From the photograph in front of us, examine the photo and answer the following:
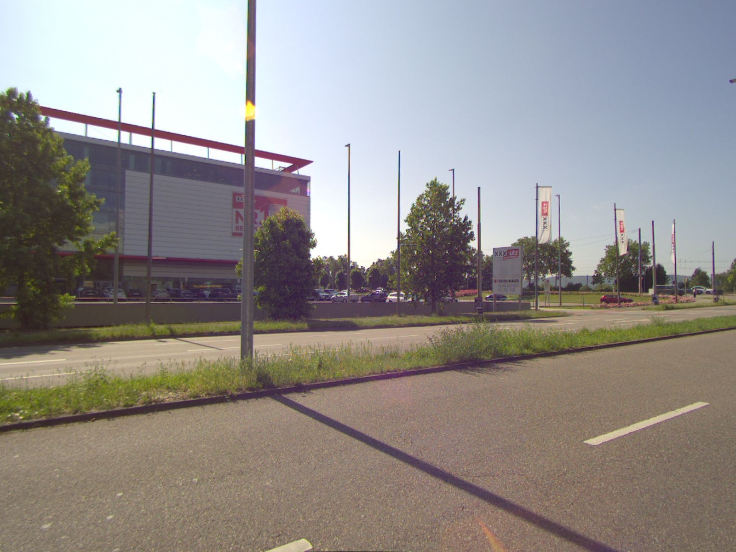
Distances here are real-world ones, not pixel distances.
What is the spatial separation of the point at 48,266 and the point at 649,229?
199 feet

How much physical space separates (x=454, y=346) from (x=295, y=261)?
60.7 ft

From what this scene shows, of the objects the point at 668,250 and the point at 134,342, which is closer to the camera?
the point at 134,342

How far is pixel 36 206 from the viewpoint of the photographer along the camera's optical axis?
19.1m

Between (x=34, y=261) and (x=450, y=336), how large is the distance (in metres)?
18.8

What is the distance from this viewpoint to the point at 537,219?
42.2m

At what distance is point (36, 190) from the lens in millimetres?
18697

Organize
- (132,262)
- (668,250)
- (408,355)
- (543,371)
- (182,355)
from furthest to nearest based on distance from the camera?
1. (132,262)
2. (668,250)
3. (182,355)
4. (408,355)
5. (543,371)

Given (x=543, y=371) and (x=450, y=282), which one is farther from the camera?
(x=450, y=282)

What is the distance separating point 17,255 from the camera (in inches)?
730

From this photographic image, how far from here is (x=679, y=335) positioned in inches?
526

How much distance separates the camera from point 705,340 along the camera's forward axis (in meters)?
12.3

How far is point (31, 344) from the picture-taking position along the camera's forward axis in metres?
14.1

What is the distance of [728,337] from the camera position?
13.0 meters

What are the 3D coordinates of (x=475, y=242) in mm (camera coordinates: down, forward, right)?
(-2609, 36467, 8585)

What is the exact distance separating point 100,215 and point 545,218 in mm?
67243

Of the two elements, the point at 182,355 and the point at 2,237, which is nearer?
the point at 182,355

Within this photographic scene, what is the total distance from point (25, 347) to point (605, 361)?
15.3 m

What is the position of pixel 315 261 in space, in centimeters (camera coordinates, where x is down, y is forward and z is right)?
(-90, 2892, -336)

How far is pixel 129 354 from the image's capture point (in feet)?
36.2

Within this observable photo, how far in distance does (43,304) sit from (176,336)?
31.9 feet

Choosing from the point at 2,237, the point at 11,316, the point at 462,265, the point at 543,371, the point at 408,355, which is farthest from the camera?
the point at 462,265

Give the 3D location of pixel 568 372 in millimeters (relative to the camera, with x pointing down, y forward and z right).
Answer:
(1539, 7578, 3316)
